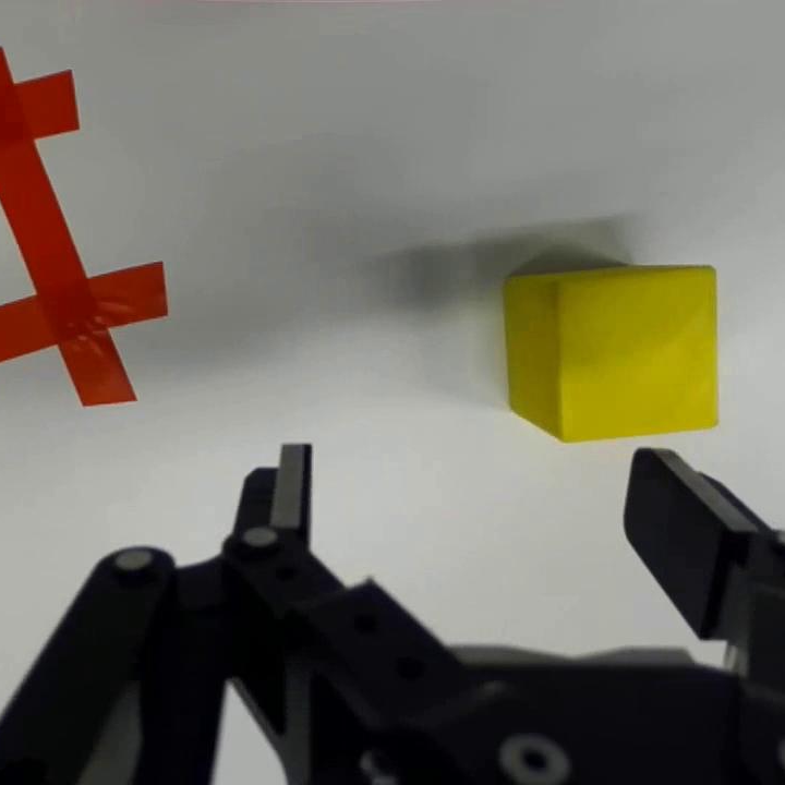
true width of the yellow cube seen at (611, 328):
6.5 centimetres.
